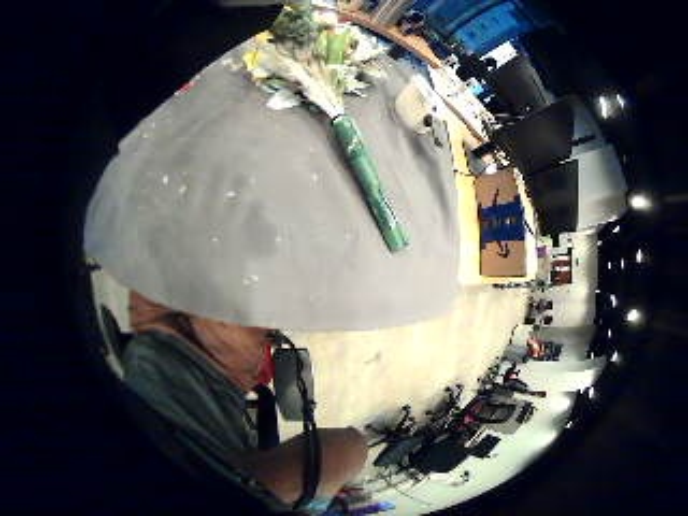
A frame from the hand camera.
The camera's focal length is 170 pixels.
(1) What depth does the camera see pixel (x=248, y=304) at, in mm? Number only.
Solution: 186
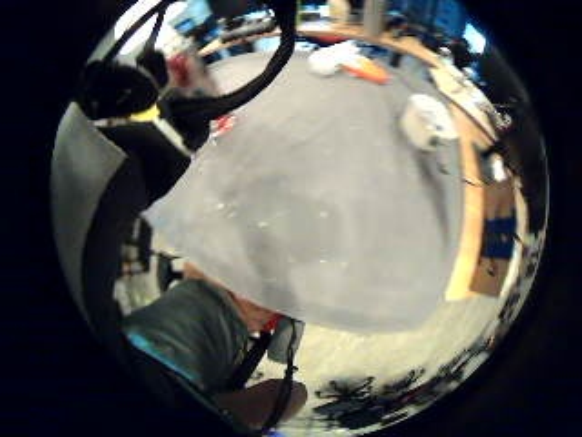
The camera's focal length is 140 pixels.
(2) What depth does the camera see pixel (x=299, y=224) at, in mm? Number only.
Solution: 282
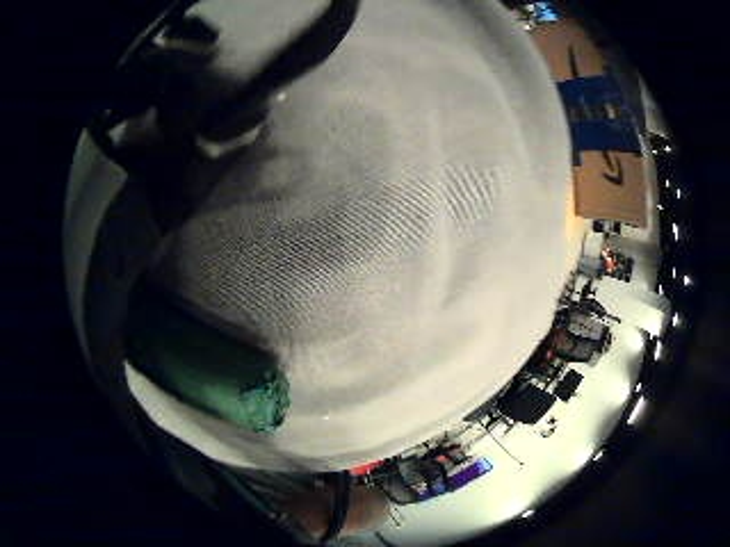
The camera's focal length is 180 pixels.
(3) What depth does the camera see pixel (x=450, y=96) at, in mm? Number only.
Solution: 66
